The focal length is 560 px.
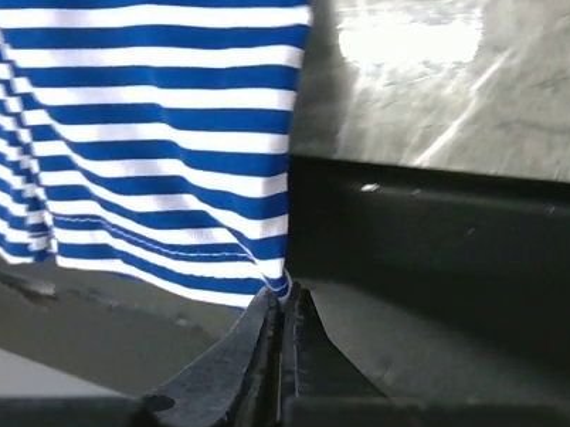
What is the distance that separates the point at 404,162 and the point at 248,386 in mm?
73

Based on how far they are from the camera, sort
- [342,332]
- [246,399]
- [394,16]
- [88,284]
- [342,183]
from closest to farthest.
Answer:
[246,399] → [394,16] → [342,183] → [342,332] → [88,284]

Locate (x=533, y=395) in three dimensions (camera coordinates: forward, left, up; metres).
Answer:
(0.143, -0.066, -0.048)

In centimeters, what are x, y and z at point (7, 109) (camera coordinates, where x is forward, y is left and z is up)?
(17.9, 8.7, 3.3)

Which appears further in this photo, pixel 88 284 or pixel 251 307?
pixel 88 284

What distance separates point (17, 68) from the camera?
165 mm

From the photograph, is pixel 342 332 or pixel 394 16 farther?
pixel 342 332

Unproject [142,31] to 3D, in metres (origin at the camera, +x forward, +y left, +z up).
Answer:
(0.143, 0.036, 0.045)

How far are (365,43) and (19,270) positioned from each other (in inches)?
7.36

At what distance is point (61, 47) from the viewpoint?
153mm

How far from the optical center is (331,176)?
0.146m

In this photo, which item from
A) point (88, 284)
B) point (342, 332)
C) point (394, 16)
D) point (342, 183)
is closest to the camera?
point (394, 16)

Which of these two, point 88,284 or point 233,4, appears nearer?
point 233,4

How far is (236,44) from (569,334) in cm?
10.5

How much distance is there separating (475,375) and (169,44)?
0.118m

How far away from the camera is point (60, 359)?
264 mm

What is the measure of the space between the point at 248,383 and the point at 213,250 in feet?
0.259

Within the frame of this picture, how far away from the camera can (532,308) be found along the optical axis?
5.21 inches

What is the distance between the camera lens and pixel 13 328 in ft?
0.893

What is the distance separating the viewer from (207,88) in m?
0.138

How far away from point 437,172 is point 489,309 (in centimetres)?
3.8

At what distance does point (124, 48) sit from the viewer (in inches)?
5.80

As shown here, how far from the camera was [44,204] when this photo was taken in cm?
18.9
